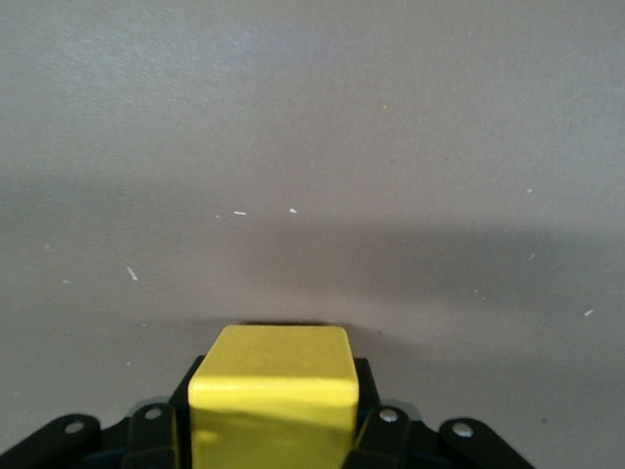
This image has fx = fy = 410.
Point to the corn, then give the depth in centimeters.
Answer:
I don't see any corn in this image.
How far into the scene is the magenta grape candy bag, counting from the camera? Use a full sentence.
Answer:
I can't find the magenta grape candy bag in this picture.
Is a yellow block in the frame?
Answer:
Yep.
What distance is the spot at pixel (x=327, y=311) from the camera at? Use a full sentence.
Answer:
The depth of the spot at pixel (x=327, y=311) is 17 centimeters.
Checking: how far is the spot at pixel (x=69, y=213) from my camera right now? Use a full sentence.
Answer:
In camera coordinates, the spot at pixel (x=69, y=213) has a depth of 17 centimeters.
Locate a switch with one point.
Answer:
This photo doesn't show any switch.
